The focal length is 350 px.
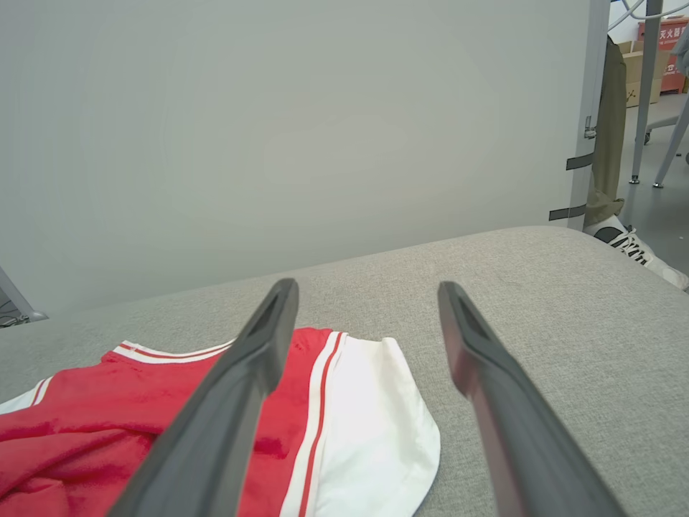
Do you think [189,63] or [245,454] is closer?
[245,454]

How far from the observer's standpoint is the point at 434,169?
23.74 inches

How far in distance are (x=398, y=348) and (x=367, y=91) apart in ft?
1.396

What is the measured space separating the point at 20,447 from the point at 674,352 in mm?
460

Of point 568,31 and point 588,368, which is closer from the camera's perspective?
point 588,368

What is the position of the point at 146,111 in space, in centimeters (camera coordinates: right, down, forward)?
(-32.4, -24.0, 57.6)

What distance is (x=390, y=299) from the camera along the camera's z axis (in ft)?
1.219

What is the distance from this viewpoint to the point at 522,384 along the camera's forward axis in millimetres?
70

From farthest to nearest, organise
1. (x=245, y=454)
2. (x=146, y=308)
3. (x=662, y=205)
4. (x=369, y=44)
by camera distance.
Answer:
(x=662, y=205) → (x=369, y=44) → (x=146, y=308) → (x=245, y=454)

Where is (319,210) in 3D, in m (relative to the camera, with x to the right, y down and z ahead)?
(-0.046, -0.089, 0.650)

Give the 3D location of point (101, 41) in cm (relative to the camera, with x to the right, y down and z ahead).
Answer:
(-36.7, -32.8, 52.5)

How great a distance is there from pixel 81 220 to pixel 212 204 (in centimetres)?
27.0

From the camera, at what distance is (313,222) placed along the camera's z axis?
2.175 feet

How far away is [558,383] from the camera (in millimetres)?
249

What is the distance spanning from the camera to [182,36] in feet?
1.699

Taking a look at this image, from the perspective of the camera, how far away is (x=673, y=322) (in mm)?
281

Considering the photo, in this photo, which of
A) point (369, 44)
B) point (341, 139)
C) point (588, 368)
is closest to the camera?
point (588, 368)

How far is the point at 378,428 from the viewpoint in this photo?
0.797 ft

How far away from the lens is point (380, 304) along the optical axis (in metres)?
0.367

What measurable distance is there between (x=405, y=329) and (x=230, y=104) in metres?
0.461

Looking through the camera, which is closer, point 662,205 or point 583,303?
point 583,303

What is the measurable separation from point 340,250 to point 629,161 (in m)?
1.607

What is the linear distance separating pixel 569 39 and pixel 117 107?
2.332ft
